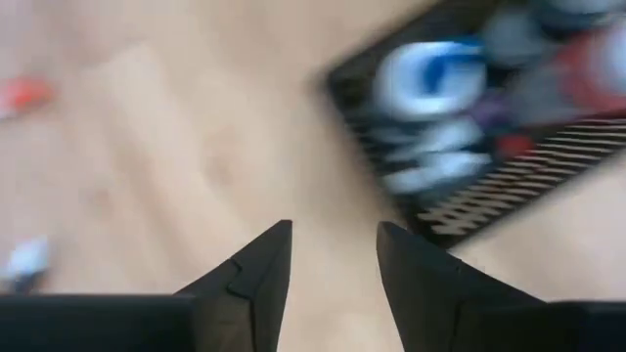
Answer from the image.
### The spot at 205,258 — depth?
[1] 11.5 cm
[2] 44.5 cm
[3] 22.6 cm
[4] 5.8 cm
3

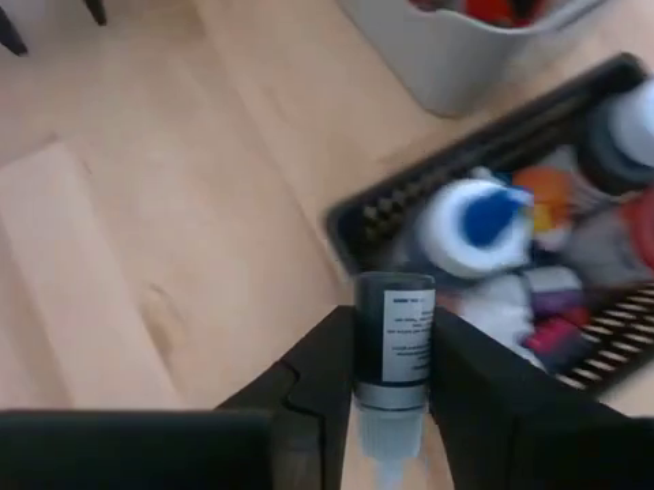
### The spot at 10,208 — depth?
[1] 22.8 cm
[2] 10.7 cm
1

